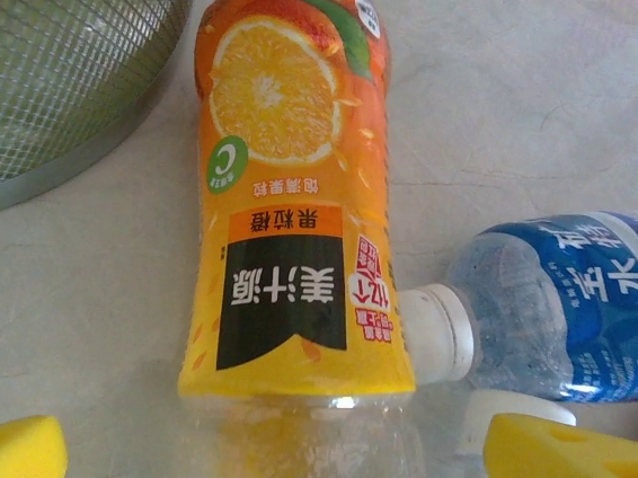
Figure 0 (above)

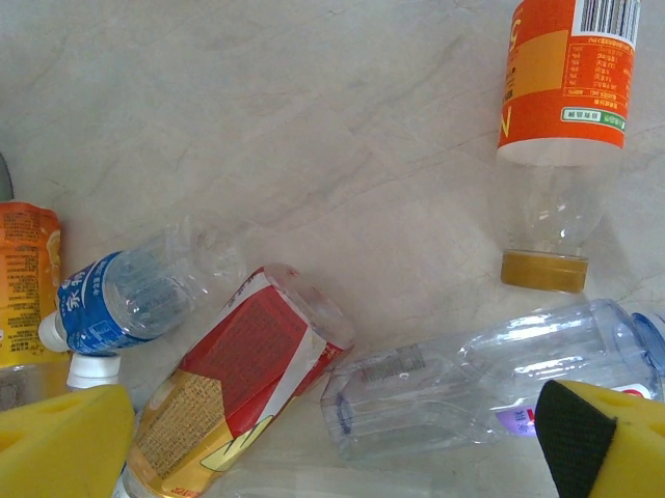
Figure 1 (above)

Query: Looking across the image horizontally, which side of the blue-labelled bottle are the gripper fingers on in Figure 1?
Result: Right
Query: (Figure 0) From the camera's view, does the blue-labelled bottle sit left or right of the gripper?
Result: Right
